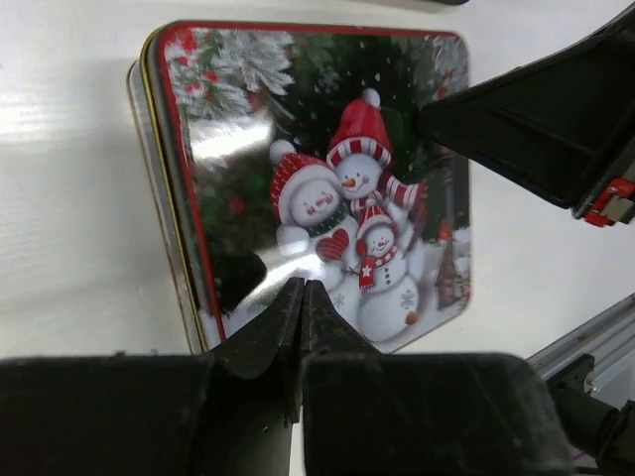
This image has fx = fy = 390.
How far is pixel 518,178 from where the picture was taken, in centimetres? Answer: That's 17.4 centimetres.
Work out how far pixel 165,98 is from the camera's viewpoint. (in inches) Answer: That's 5.1 inches.
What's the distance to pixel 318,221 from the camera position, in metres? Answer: Approximately 0.172 metres.
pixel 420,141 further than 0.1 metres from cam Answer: Yes
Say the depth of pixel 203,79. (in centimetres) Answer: Roughly 13.3 centimetres from the viewpoint.
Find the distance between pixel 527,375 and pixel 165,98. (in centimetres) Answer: They're about 13.2 centimetres apart.
